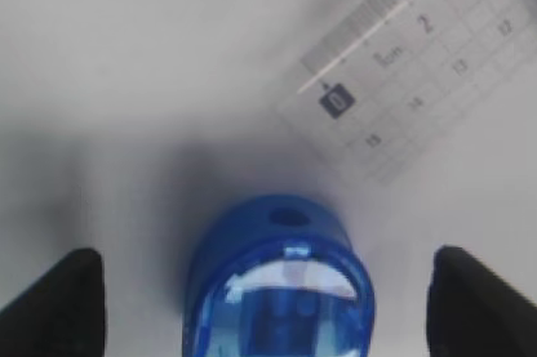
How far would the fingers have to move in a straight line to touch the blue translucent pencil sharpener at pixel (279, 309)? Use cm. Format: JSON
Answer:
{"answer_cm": 0.4}
